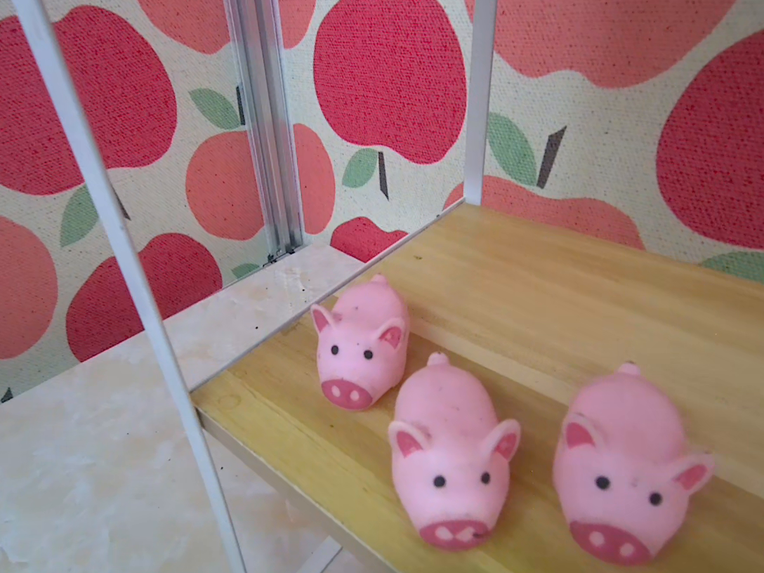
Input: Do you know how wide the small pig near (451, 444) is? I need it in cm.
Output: About 3.1 cm
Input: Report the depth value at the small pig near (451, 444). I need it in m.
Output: About 0.119 m
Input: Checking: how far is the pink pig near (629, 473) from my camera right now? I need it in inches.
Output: About 4.4 in
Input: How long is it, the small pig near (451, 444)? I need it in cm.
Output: About 4.4 cm
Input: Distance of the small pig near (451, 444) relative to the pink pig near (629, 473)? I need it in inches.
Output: About 1.6 in
